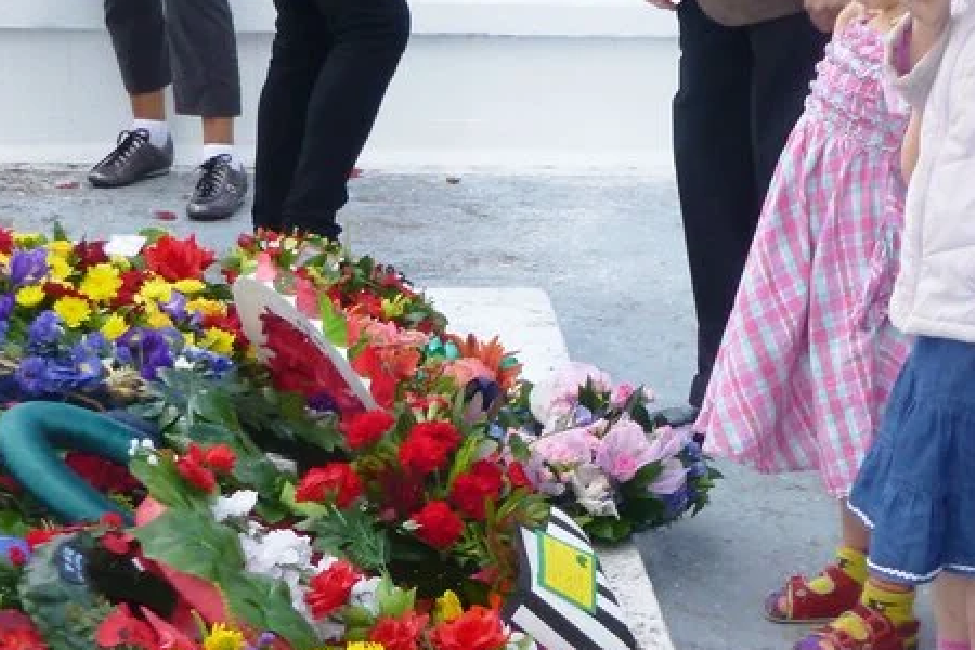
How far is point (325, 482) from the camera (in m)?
3.042
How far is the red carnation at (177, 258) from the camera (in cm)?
378.5
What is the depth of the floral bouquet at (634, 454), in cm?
368.8
